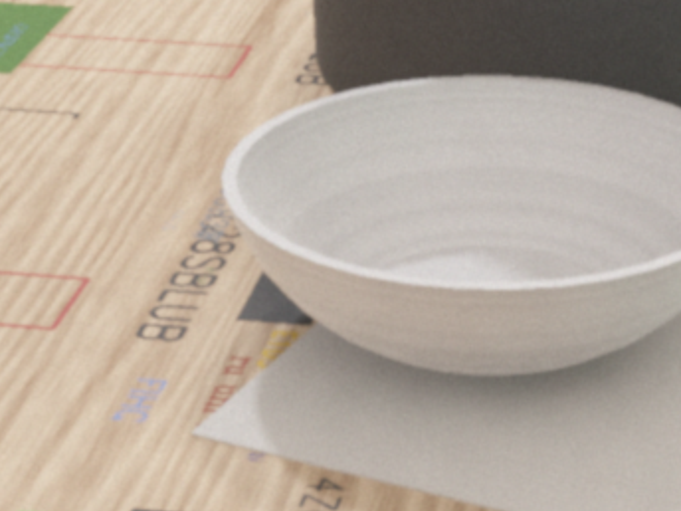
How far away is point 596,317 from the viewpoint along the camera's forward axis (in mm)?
471

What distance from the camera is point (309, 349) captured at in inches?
20.41

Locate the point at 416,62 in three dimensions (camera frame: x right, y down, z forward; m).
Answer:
(0.020, -0.051, 0.617)

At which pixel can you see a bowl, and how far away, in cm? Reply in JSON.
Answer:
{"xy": [491, 216], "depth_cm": 56.0}

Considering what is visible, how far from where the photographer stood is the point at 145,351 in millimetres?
520

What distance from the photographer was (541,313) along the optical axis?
46.6 cm

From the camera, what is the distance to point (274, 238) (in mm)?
484

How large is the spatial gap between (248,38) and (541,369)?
23.9 centimetres

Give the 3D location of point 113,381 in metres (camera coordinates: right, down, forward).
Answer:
(-0.049, 0.027, 0.508)

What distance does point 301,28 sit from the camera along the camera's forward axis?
71.1 centimetres

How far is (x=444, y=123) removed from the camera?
0.566 meters

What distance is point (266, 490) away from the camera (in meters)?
0.466
